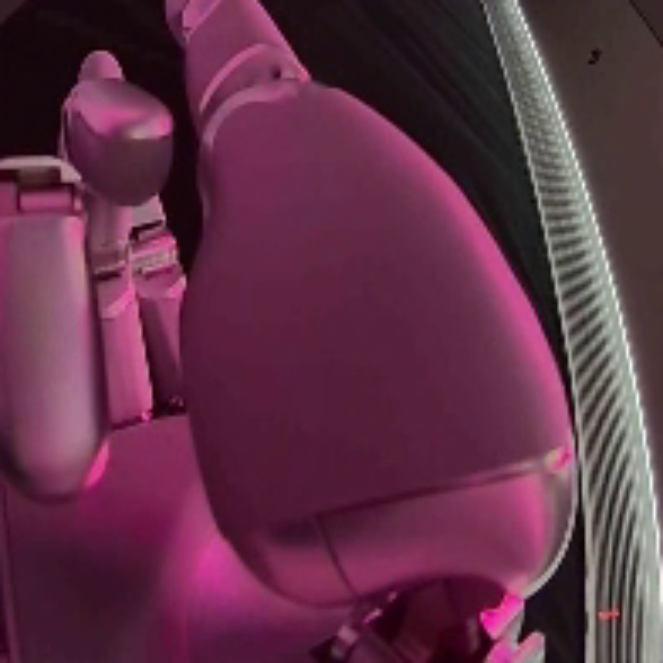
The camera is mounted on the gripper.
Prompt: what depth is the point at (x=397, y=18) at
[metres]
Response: 1.63 m.

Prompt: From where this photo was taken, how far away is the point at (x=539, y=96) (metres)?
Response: 2.06 m.

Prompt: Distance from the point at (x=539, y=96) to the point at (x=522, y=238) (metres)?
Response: 0.78 m.

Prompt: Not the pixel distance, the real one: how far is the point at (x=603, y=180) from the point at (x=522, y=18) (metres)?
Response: 1.09 m.

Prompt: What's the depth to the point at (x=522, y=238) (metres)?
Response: 1.71 m.

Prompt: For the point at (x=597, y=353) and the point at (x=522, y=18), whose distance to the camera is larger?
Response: The point at (x=522, y=18).

